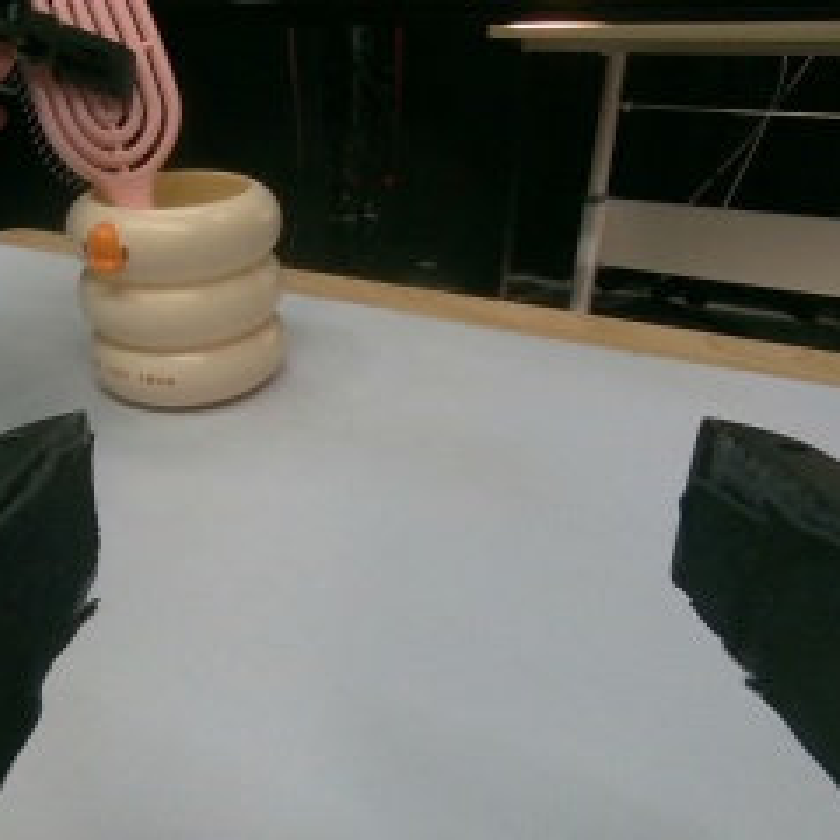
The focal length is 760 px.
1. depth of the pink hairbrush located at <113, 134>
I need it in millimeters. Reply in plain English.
The pink hairbrush located at <113, 134> has a depth from the camera of 342 mm.
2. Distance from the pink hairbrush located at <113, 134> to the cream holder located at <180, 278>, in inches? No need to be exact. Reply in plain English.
From the cream holder located at <180, 278> to the pink hairbrush located at <113, 134> it is 3 in.
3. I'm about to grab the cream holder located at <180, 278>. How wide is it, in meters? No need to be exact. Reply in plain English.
A grasp on the cream holder located at <180, 278> requires a jaw opening of about 0.09 m.
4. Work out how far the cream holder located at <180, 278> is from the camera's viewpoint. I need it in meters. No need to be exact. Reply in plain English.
Relative to the camera, the cream holder located at <180, 278> sits at a depth of 0.34 m.
